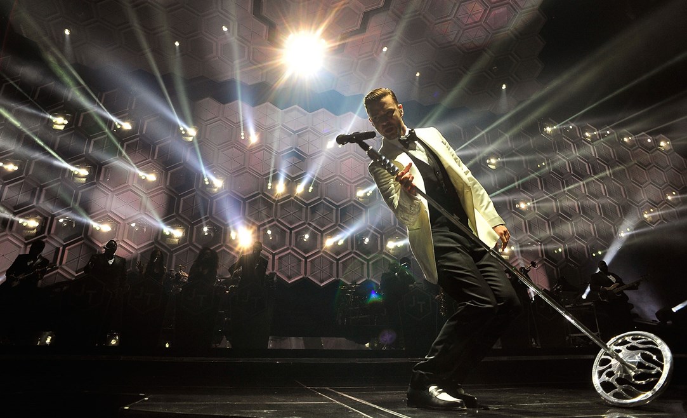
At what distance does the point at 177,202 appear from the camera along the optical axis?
663 centimetres

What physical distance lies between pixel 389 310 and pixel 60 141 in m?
6.97

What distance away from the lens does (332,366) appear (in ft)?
8.39

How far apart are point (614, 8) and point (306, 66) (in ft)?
17.5

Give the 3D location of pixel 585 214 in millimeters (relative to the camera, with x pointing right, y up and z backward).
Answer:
(5962, -133, -8172)

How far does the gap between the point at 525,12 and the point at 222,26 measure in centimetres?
539

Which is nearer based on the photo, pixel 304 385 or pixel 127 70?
pixel 304 385

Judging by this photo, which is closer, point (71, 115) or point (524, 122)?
point (71, 115)

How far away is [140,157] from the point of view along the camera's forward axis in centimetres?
673

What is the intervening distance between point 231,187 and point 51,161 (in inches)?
128

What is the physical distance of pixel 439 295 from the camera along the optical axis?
3.54 m

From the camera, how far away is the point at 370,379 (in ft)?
8.19

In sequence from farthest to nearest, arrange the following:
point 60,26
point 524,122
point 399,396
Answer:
point 524,122 > point 60,26 > point 399,396

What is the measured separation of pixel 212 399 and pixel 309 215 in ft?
18.8

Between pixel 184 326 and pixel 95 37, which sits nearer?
pixel 184 326

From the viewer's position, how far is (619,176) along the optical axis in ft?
28.6

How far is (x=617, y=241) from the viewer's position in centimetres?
801

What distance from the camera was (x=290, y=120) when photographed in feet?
25.8

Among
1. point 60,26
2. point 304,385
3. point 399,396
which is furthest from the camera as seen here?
point 60,26

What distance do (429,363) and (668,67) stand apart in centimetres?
841

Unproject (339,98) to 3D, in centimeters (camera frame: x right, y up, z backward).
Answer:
(-11, 265, -794)

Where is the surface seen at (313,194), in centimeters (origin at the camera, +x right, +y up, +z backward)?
(-68, 33, -736)

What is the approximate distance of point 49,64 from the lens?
21.7 feet
